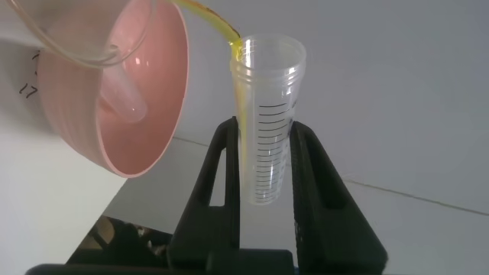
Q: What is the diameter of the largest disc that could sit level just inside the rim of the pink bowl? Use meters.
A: 0.136
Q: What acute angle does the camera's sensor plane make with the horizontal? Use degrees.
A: 87
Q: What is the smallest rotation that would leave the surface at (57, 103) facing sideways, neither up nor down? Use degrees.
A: 19
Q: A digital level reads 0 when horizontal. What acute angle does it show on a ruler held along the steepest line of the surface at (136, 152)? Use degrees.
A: 71
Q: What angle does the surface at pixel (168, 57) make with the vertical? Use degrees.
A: 24
